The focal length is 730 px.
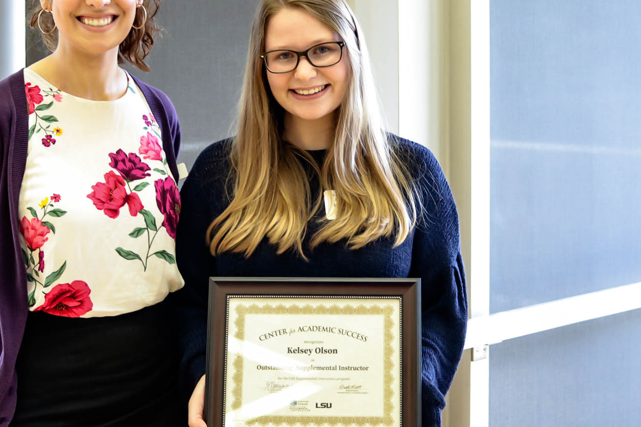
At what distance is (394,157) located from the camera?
4.49ft

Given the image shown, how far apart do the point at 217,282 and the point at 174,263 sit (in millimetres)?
235

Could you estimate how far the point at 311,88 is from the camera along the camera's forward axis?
4.20 feet

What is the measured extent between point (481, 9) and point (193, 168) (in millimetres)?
831

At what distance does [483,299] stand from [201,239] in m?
0.82

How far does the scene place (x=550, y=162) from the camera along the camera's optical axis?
6.75 feet

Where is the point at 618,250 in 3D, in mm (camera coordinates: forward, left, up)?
(2291, -898, -111)

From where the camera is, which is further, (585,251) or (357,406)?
(585,251)

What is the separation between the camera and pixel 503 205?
1933 millimetres

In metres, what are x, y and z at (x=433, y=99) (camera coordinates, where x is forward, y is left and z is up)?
(1.75, -0.27, 0.27)

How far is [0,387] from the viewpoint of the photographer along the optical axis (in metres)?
1.22

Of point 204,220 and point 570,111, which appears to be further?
point 570,111

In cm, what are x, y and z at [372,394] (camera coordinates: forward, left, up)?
(118, -8, -29)

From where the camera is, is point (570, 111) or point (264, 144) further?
point (570, 111)

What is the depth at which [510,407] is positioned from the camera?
200cm

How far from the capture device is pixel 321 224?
127 centimetres

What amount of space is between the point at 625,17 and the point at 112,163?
66.6 inches

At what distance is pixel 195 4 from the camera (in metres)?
2.01

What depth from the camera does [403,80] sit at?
166cm

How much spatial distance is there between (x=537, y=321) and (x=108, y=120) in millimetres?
1252

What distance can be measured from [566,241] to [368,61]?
1.01 metres
